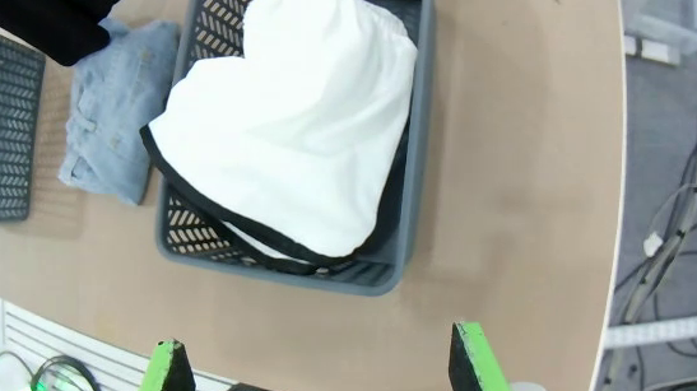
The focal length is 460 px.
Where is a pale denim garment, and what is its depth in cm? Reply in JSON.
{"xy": [121, 83], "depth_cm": 49.4}
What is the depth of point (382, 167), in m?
0.385
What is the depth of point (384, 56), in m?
0.371
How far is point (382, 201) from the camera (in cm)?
44.9
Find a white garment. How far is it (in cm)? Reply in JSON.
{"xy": [283, 131], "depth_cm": 33.1}
